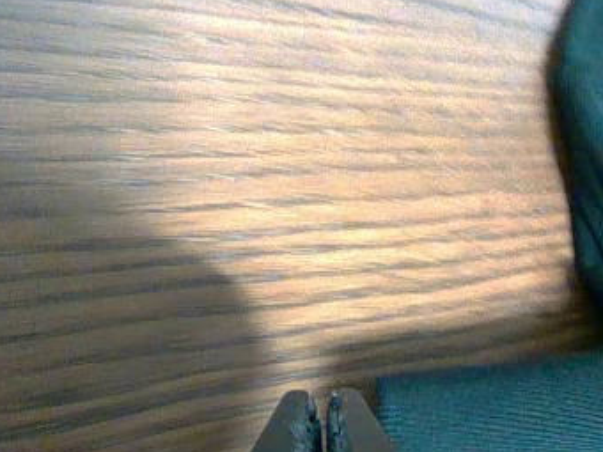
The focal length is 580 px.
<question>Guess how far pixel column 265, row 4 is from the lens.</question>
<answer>about 14.8 centimetres</answer>
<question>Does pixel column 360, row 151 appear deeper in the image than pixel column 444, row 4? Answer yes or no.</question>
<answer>no</answer>
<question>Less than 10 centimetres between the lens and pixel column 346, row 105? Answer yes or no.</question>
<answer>no</answer>
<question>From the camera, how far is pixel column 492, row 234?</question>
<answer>about 15.8 centimetres</answer>
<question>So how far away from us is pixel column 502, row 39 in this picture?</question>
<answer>about 18.9 centimetres</answer>
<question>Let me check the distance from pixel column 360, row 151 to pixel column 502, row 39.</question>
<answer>about 8.0 centimetres</answer>
